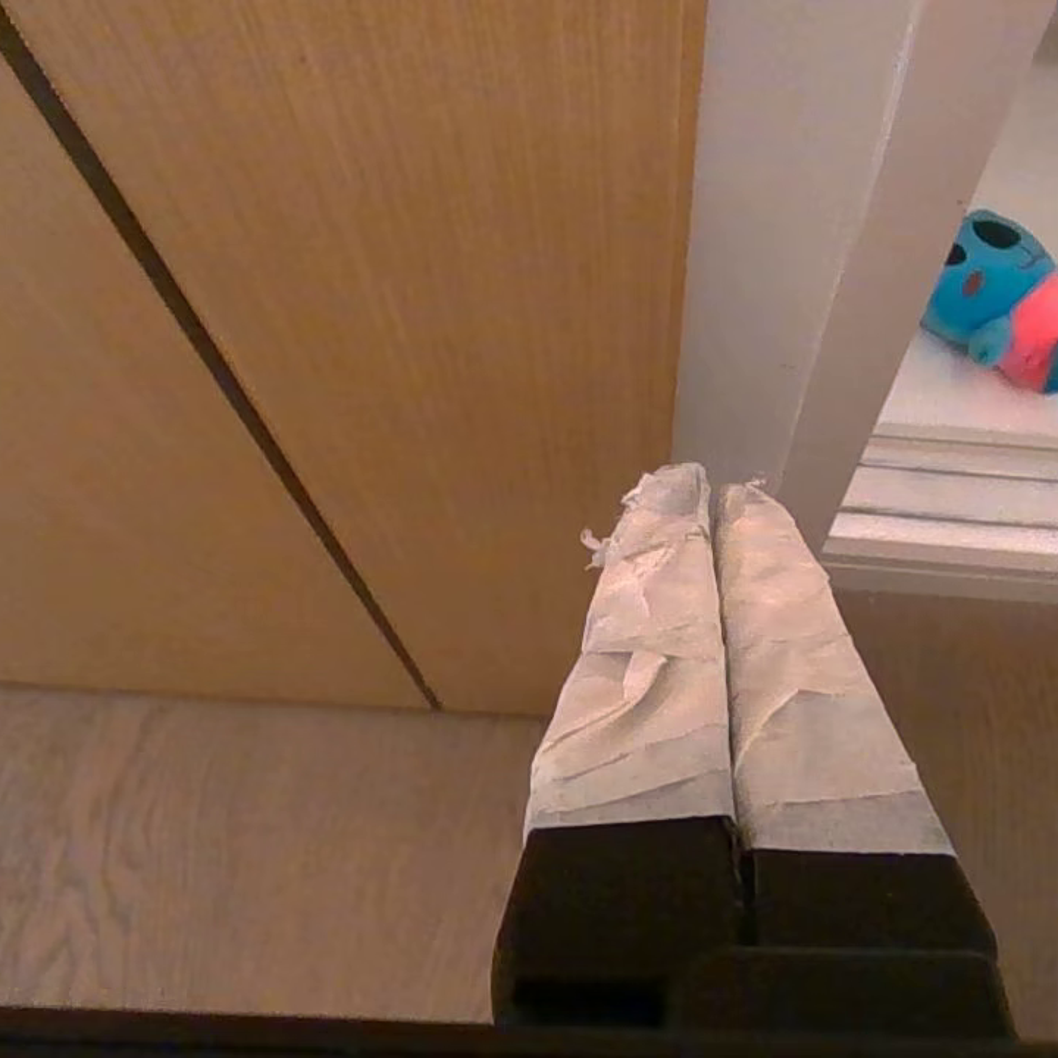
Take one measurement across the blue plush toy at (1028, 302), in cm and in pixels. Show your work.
True span ≈ 9.0 cm
Edges: (994, 366), (1051, 260)
Span in the image = sqrt((1051 - 994)^2 + (366 - 260)^2) = 120 px
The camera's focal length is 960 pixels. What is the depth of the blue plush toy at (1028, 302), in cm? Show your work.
Distance from the camera = focal length * true span / span in the image = 960 * 9.0 / 120 = 72.0 cm
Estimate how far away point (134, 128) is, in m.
0.23
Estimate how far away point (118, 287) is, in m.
0.28
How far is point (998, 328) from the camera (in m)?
0.68
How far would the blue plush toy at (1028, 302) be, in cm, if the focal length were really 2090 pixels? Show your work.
Distance from the camera = focal length * true span / span in the image = 2090 * 9.0 / 120 = 156.8 cm
